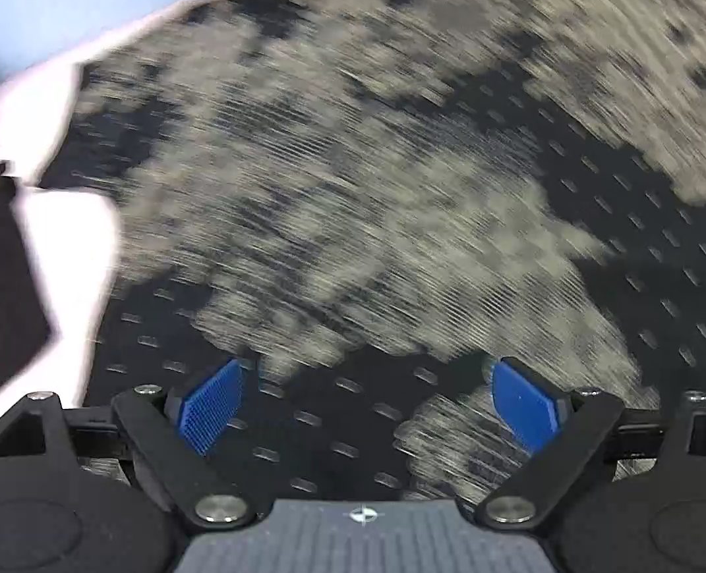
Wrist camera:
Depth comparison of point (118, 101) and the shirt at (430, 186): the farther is point (118, 101).
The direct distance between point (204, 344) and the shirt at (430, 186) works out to 14.3 cm.
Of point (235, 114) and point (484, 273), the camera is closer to point (484, 273).
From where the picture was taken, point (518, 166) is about 26.4 cm away.
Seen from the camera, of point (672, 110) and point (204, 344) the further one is point (672, 110).
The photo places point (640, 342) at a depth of 20.5 cm.
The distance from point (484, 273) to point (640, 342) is 8.4 cm.
